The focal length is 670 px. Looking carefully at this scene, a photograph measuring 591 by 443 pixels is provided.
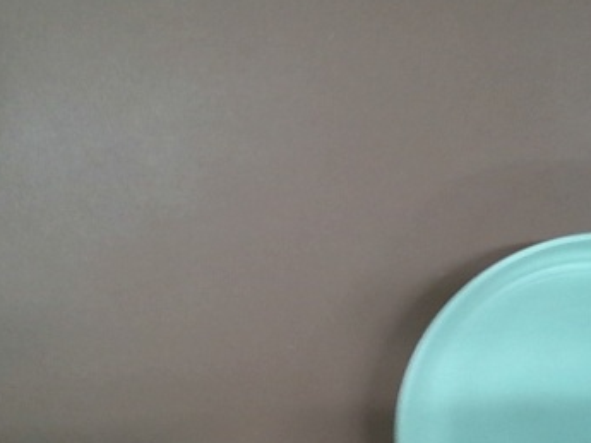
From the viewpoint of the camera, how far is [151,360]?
1.170 feet

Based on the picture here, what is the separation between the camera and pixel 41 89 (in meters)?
0.361

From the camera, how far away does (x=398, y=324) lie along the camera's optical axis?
1.119ft

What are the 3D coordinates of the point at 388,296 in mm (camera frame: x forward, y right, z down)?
(342, 48, 39)

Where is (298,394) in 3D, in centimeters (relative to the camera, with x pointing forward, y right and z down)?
(34.8, 0.2, 9.2)

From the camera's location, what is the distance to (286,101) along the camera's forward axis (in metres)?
0.346

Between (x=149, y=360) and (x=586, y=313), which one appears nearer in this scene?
(x=586, y=313)

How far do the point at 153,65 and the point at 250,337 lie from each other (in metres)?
0.149

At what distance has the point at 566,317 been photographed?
12.82 inches

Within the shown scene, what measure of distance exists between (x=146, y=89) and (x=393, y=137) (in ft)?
0.422

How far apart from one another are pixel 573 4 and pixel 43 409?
348mm

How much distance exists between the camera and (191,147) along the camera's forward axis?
0.352 meters

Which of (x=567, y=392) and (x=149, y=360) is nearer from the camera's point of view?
(x=567, y=392)

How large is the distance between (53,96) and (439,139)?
0.654 ft

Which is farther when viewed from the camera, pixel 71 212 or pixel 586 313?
pixel 71 212

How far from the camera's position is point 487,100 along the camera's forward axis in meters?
0.335

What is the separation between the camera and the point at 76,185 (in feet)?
1.179

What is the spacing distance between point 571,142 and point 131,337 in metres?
0.251

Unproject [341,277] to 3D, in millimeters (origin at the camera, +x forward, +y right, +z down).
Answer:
(344, 24, 30)

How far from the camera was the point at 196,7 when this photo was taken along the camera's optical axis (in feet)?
1.151
